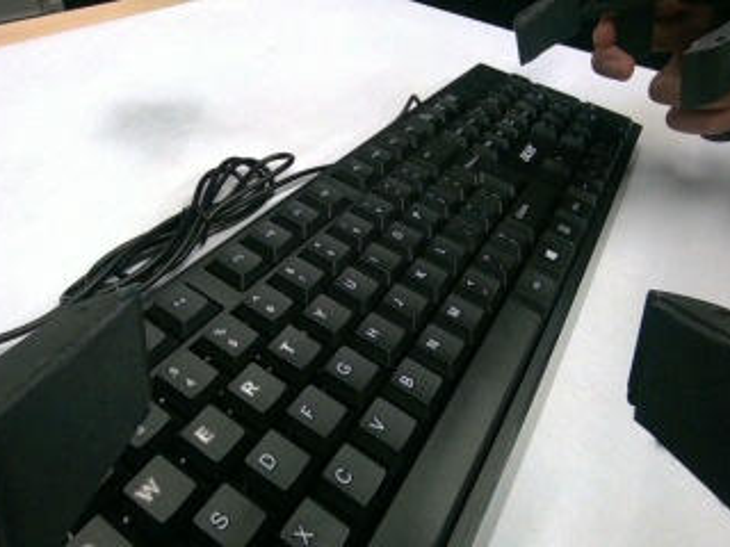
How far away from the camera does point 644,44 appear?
0.264m

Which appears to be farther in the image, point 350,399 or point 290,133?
point 290,133

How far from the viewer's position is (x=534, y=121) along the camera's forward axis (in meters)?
0.324

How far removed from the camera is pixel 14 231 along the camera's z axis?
20.6 centimetres

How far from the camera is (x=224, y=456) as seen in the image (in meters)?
0.131

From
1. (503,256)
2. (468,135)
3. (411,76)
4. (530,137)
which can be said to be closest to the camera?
(503,256)

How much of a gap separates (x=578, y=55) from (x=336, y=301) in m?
0.450

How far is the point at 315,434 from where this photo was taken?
140 millimetres

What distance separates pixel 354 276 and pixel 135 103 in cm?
21.2

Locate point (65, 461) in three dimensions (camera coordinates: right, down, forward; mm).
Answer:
(-41, 25, 64)

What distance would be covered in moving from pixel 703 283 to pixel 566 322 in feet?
0.297

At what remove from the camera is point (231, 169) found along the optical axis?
0.806 feet

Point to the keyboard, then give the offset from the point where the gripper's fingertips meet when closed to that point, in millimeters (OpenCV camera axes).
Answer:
(398, 286), offset (7, -2, 75)

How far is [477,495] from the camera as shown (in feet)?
0.461

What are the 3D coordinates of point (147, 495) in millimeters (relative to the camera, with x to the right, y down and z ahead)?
(-54, 55, 120)

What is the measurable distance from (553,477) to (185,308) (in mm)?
132

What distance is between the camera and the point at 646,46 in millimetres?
265

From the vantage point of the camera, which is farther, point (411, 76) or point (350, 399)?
point (411, 76)
